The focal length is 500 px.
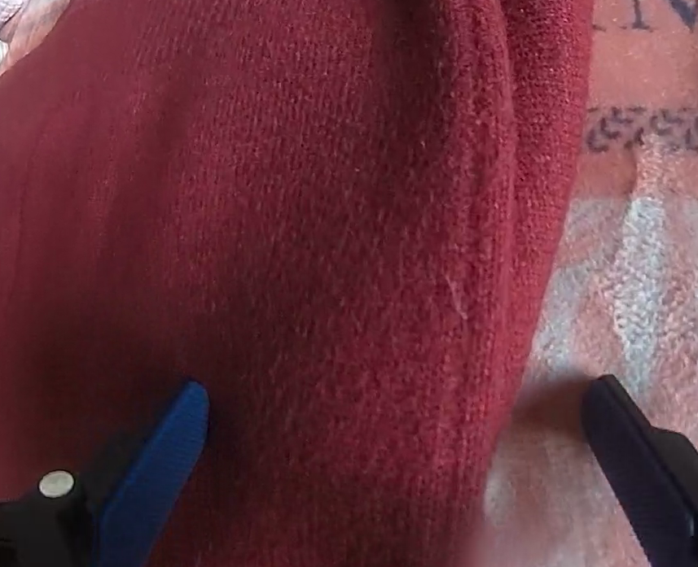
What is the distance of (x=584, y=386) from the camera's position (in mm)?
107

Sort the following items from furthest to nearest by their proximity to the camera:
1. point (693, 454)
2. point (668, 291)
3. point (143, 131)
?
point (143, 131) → point (668, 291) → point (693, 454)

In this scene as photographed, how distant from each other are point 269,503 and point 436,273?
0.069 metres

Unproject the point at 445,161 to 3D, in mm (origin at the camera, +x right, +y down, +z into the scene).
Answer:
(21, -27, 107)

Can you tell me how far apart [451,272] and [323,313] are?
31 millimetres

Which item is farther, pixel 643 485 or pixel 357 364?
pixel 357 364

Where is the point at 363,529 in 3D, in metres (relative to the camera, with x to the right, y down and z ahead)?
(0.002, 0.056, 0.103)

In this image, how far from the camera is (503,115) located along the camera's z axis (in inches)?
4.17

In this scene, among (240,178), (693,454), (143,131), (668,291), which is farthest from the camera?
(143,131)

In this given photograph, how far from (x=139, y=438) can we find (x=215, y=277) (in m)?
0.053

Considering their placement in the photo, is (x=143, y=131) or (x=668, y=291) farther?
(x=143, y=131)

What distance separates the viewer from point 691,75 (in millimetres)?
102

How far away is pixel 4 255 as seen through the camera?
0.690 ft

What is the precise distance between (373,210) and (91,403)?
0.122 m

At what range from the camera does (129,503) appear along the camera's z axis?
0.081m

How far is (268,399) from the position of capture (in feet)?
0.392

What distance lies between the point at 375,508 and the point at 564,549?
0.161ft

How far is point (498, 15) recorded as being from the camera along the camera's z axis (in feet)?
0.363

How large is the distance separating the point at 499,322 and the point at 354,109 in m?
0.065

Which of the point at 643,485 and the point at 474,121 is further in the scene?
the point at 474,121

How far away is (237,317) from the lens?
129 mm

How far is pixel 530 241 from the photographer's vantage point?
107mm

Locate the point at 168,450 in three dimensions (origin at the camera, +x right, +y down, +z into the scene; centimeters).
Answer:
(-4.1, 3.8, 10.3)
